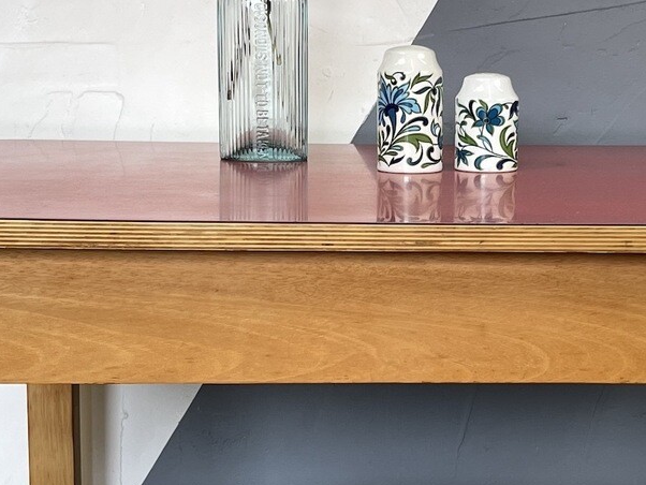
[INFO] true distance the red formica table top @ x=430, y=207 to the ribbed glass bottle @ x=263, y=61: 0.32 meters.
[INFO] z offset the ribbed glass bottle @ x=263, y=61 from the spot at x=391, y=358: 0.28 meters.
[INFO] larger camera distance the spot at x=128, y=25 or the red formica table top @ x=430, y=207: The spot at x=128, y=25.
[INFO] distance the spot at x=42, y=268 to the salt shaker @ x=410, y=111: 0.35 meters.
[INFO] depth at the salt shaker @ x=410, y=111: 1.69 meters.
[INFO] the spot at x=572, y=113 z-depth: 1.99 meters.
[INFO] estimated depth of the spot at x=42, y=268: 1.48 meters.
